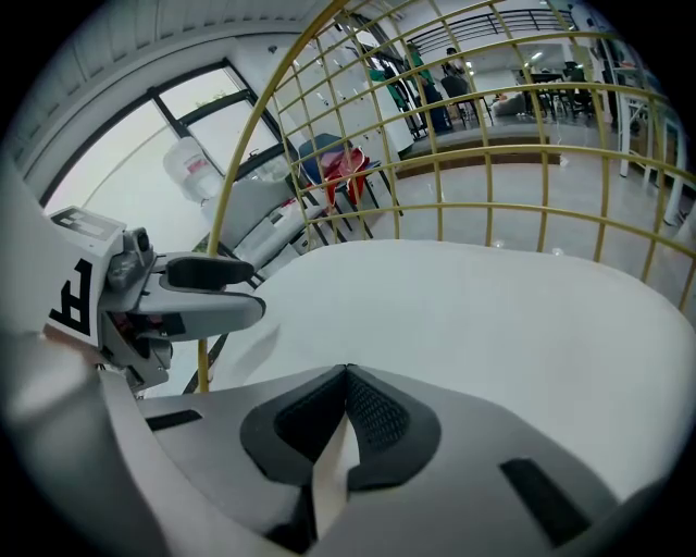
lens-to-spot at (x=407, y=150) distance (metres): 1.8
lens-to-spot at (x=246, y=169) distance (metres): 1.3
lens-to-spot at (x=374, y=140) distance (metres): 1.4
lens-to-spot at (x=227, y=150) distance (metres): 1.2
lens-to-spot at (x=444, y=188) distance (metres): 1.2
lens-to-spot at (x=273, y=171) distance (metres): 1.6
